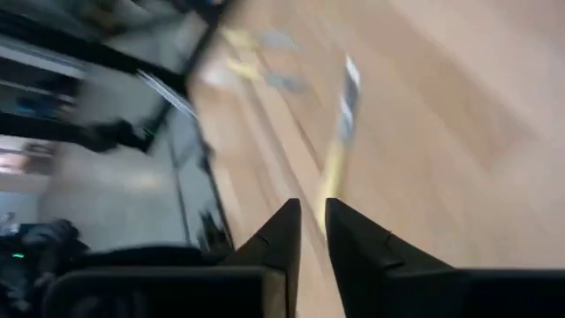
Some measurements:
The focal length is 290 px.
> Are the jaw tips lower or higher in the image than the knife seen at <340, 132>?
Lower.
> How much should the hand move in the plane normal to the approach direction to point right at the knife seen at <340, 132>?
Right by 62 mm / down by 40 mm.
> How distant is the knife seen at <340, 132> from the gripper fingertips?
275 mm.
